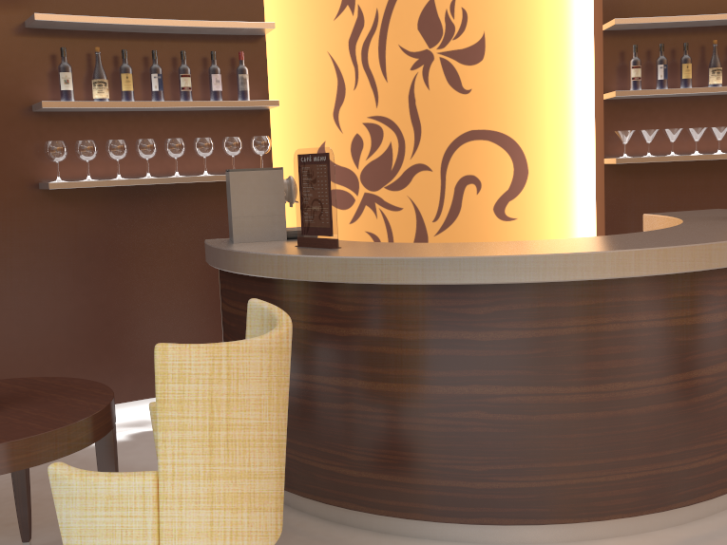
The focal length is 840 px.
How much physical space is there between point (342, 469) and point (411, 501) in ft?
1.01

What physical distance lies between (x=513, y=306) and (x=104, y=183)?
256cm

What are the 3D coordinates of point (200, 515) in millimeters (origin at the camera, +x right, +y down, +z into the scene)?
(-426, 633, 2214)

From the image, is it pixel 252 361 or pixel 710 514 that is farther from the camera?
pixel 710 514

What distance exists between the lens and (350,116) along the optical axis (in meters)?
6.03

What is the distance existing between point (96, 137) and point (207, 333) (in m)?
1.33

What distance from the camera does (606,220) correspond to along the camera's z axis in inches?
221

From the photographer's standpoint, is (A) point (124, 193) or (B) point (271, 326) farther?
(A) point (124, 193)

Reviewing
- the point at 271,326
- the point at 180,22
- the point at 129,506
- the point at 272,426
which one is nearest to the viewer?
the point at 129,506

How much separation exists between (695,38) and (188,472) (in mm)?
4675

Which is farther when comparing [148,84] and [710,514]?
[148,84]

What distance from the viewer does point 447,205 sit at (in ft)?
20.4

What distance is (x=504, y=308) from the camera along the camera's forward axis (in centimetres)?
302

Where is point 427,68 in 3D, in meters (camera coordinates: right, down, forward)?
(0.46, -1.48, 6.07)

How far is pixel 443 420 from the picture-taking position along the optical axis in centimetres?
312

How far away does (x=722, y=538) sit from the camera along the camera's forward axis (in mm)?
3127

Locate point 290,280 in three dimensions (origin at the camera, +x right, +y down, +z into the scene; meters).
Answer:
(-0.29, 0.03, 3.37)

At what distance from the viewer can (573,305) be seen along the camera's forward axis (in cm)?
301

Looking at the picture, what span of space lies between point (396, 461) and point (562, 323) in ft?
2.68

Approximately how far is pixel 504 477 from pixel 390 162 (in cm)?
341

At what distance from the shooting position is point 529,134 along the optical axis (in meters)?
6.25

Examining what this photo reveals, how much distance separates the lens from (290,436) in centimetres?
349

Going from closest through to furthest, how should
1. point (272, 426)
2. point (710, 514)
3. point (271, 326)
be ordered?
point (272, 426)
point (271, 326)
point (710, 514)
